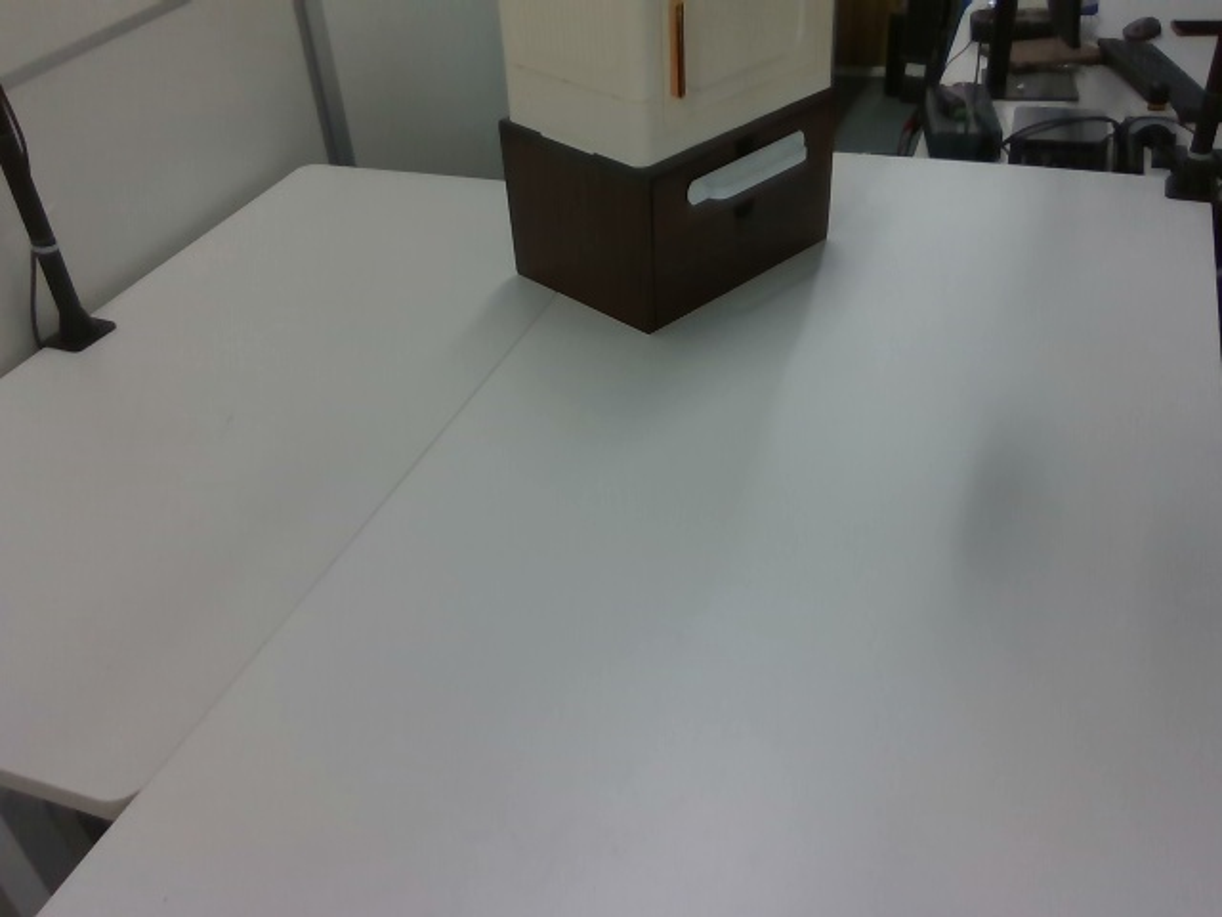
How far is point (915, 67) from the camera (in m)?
0.994
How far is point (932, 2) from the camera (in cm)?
95.0
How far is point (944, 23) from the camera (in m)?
0.985
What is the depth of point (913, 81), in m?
1.001
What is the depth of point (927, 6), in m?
0.953
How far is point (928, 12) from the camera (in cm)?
95.5
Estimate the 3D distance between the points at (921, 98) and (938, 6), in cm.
8.4
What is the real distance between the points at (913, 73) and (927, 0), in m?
0.065
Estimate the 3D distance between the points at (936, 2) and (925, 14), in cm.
1.3
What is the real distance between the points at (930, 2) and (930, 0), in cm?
0.3
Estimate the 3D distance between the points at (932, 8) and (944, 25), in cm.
3.8
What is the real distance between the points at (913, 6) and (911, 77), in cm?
6.3
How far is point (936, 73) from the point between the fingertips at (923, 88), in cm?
4.3
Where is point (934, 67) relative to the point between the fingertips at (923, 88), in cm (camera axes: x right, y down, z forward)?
1.8, -2.8, 2.8
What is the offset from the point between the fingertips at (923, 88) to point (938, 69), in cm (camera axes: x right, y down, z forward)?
2.2, -2.6, 2.7
